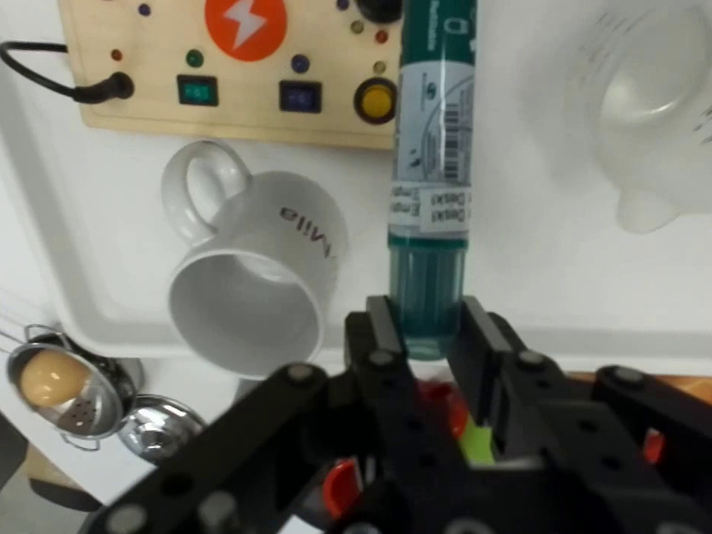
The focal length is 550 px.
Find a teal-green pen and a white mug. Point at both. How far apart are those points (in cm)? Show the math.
Teal-green pen: at (434, 143), depth ≈ 14.9 cm
White mug: at (295, 220), depth ≈ 29.7 cm
Difference in the image plane ≈ 4.4 cm
Depth difference = 29.7 - 14.9 = 14.8 cm
Total distance = √(difference in the image plane² + depth difference²) = √(4.4² + 14.8²) = 15.4 cm
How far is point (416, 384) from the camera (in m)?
0.118
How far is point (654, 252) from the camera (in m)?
0.320
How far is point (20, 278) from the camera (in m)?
0.426
